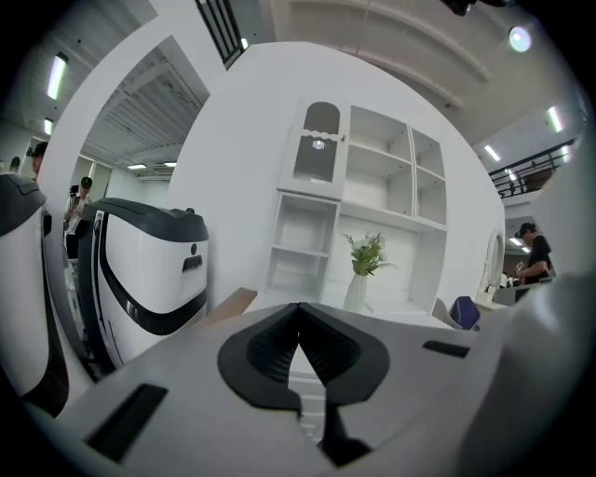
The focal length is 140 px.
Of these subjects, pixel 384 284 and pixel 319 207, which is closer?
pixel 319 207

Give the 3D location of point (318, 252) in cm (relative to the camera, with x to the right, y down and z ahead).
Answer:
(10.0, 6.7, 63.7)

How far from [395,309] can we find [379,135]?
1140mm

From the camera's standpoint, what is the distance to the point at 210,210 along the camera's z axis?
2.897 ft

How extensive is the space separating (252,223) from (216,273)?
43.2cm

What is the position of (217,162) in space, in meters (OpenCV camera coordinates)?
(-0.587, -0.553, 0.888)

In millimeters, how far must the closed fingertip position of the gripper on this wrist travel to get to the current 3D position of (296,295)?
625

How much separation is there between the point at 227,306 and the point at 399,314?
872 mm

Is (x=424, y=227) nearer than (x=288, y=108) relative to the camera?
Yes

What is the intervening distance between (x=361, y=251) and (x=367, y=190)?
568 mm

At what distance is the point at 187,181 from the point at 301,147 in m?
0.93

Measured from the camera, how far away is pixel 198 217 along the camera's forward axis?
59.5 cm

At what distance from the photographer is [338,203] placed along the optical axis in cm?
60.6

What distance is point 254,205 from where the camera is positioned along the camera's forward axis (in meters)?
0.87

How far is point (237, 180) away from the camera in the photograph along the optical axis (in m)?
0.88

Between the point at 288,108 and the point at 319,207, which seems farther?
the point at 288,108

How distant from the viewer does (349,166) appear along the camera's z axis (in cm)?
80.9

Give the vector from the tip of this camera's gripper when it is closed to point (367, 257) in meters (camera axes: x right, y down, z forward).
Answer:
(0.239, 0.018, 0.353)

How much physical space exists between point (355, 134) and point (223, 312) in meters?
1.35

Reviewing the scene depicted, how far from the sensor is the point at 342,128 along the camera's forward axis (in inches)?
23.72

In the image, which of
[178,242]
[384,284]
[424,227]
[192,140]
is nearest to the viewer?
[178,242]

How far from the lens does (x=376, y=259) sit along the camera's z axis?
0.47 m

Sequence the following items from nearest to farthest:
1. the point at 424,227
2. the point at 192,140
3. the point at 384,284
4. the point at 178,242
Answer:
the point at 178,242 → the point at 424,227 → the point at 384,284 → the point at 192,140

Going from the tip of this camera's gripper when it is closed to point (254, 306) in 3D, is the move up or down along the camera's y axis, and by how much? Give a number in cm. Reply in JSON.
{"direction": "down", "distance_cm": 21.8}

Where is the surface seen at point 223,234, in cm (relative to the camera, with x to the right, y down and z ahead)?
(-48.5, -2.1, 87.5)

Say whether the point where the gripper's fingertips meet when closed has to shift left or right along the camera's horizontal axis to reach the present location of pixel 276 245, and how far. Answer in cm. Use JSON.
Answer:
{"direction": "left", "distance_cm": 9.9}

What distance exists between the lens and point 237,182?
2.871ft
